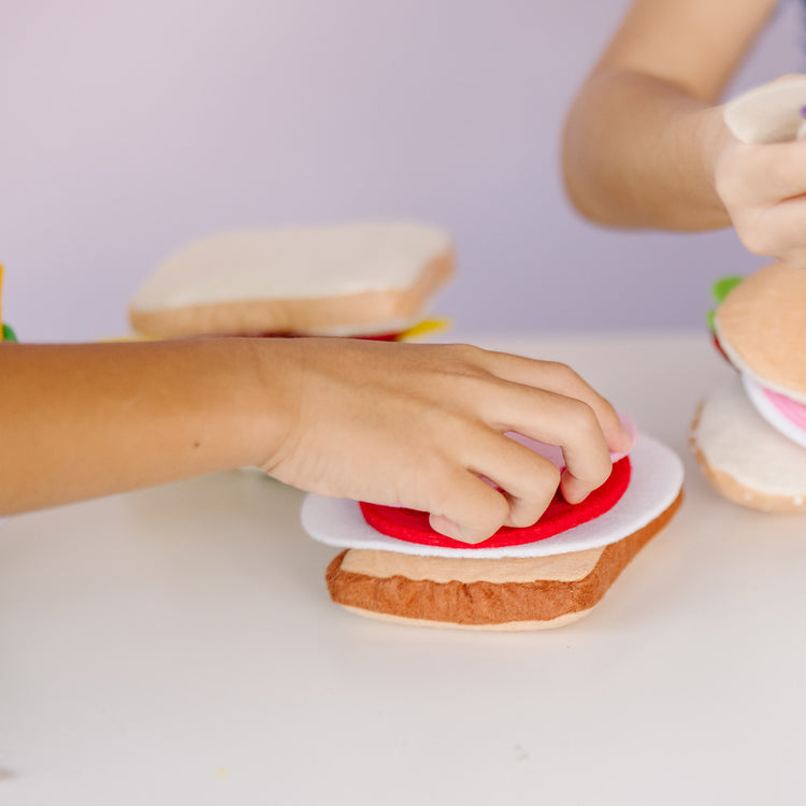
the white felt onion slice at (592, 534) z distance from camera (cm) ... 51.6
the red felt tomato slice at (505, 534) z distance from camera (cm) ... 51.3
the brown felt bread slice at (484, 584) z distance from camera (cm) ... 51.4
